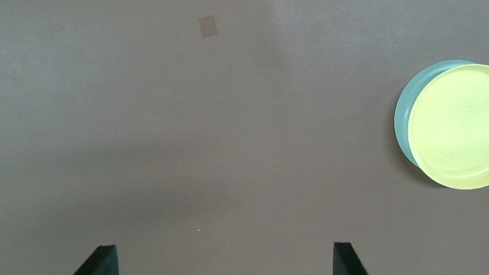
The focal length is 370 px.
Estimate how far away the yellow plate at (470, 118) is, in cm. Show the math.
True size: about 18.0 cm
Edge pixels: (470, 65), (470, 189)
Size in pixels = 189 - 65 = 124 px
Depth = focal length * true size / size in pixels = 370 * 18.0 / 124 = 53.7 cm
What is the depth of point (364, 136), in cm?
56.7
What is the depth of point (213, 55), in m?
0.552
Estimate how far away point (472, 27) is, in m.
0.548
